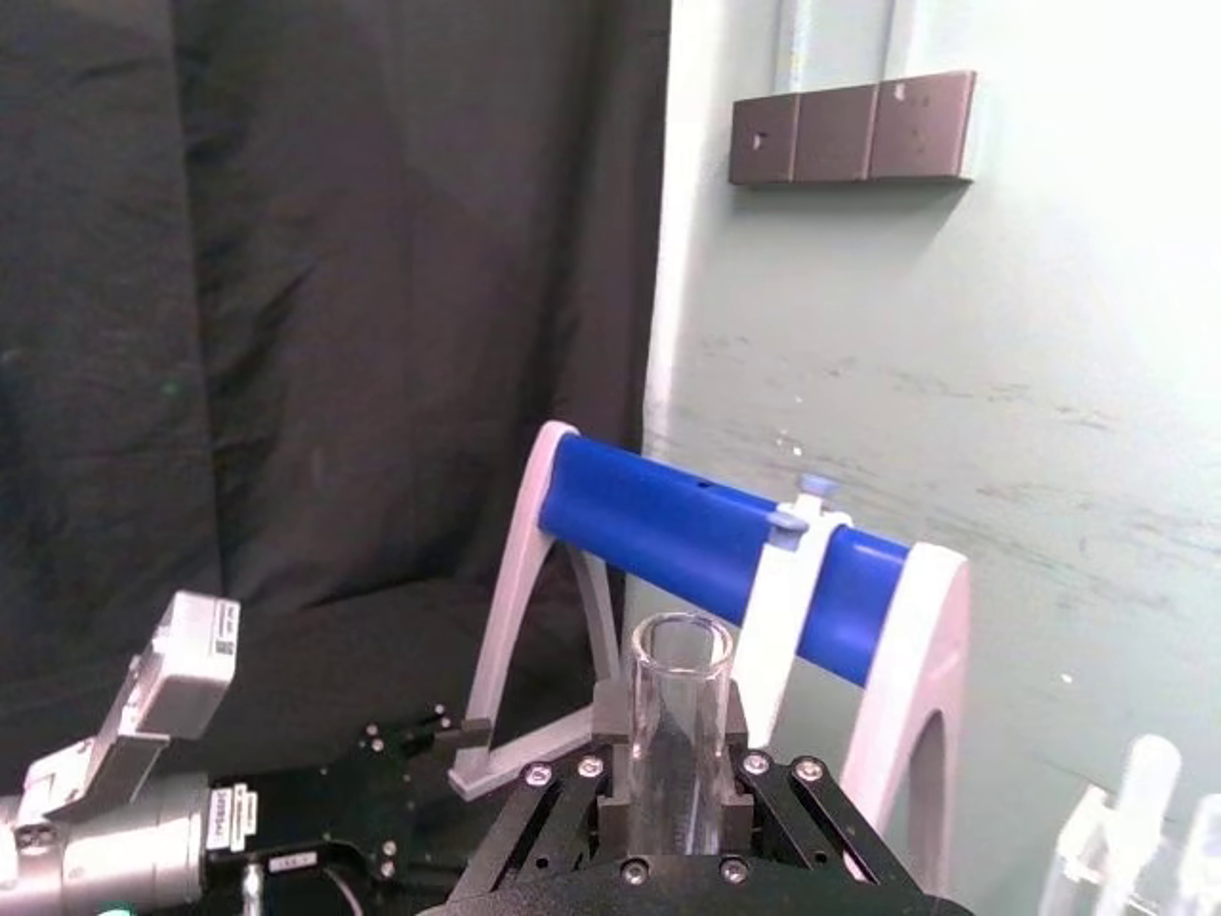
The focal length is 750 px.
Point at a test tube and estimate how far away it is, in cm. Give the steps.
Location: (680, 649)
Endpoints: (633, 732), (724, 733)
Apparent span = √((724 - 633)² + (733 - 732)²) = 91 px
Physical span ≈ 1.6 cm
Distance = focal length · physical span / apparent span = 750 · 1.6 / 91 = 13.2 cm
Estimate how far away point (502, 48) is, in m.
0.737
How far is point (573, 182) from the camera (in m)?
0.820
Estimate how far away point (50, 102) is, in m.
0.567
